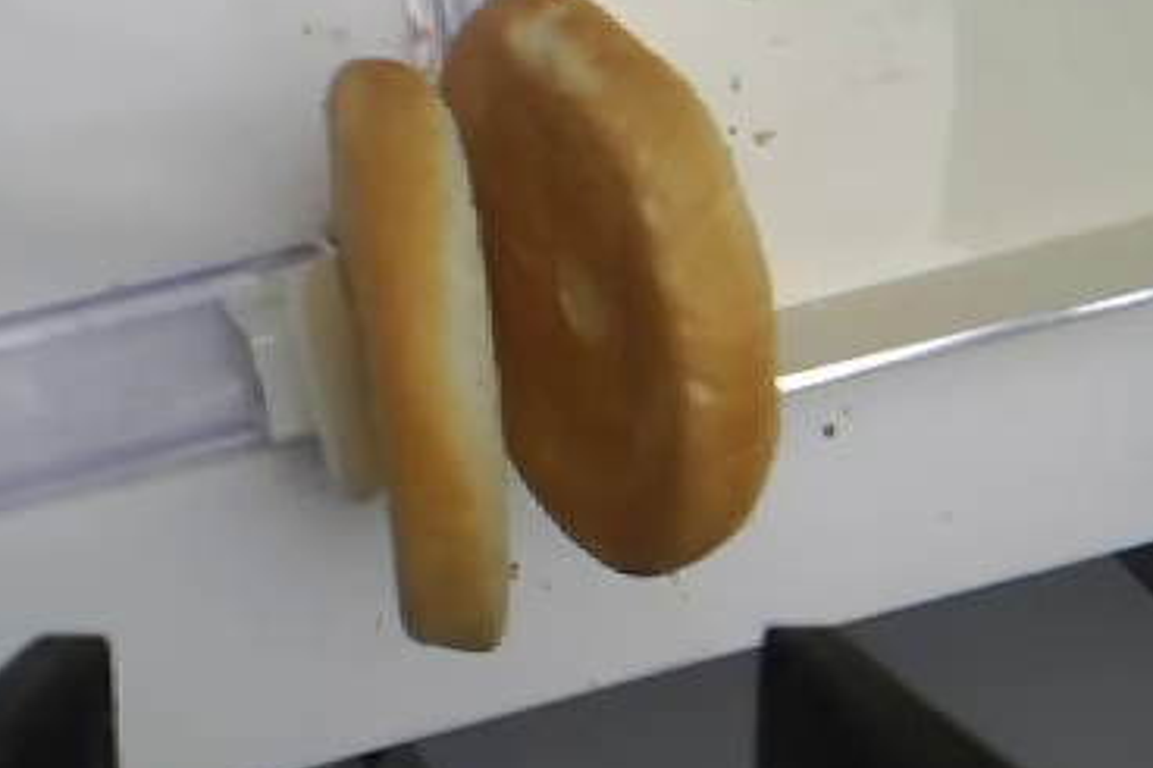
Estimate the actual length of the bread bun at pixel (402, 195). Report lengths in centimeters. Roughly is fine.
About 8 centimeters
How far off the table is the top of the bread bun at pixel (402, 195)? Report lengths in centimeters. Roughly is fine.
About 10 centimeters
